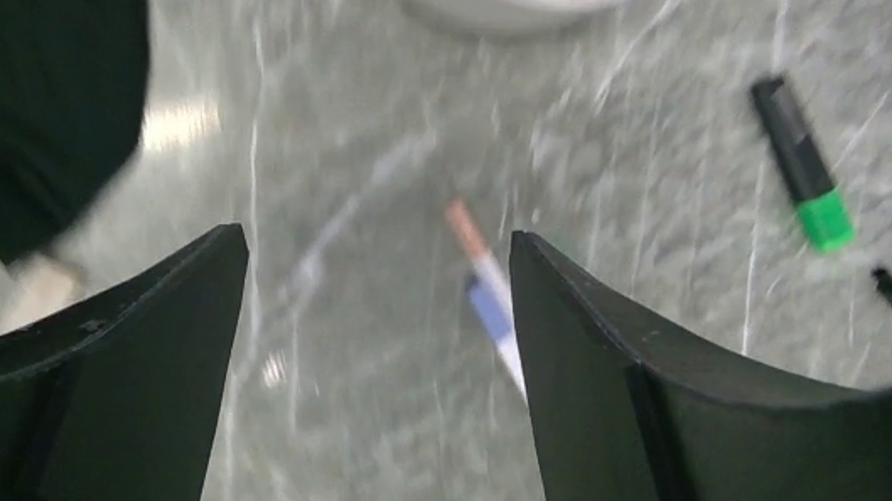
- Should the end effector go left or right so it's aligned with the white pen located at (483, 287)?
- right
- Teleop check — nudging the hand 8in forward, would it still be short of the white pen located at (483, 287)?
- no
